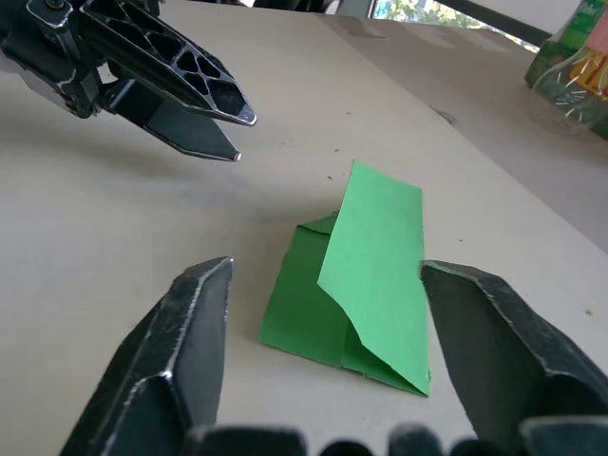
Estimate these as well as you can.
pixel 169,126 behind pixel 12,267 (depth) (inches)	1.7
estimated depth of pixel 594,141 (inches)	14.9
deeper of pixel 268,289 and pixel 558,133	pixel 558,133
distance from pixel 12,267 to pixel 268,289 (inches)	4.3
